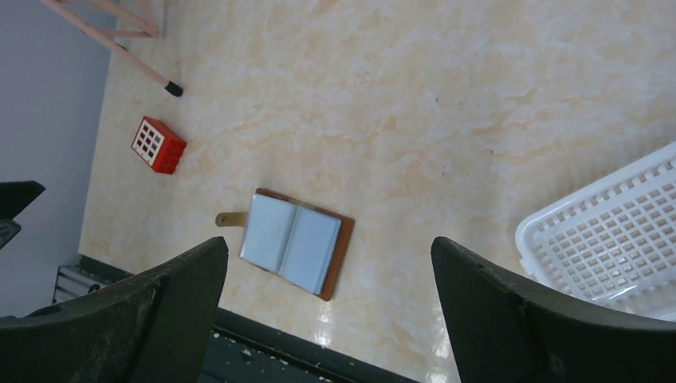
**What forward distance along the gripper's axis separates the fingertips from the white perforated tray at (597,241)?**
80 mm

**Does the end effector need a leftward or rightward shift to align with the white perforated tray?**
Right

